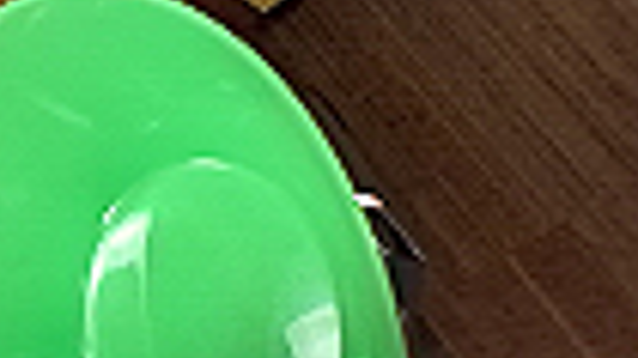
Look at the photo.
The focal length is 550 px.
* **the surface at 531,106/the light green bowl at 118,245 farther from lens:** the surface at 531,106
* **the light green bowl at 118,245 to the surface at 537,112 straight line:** 0.84 m
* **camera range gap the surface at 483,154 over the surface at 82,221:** 0.74 m
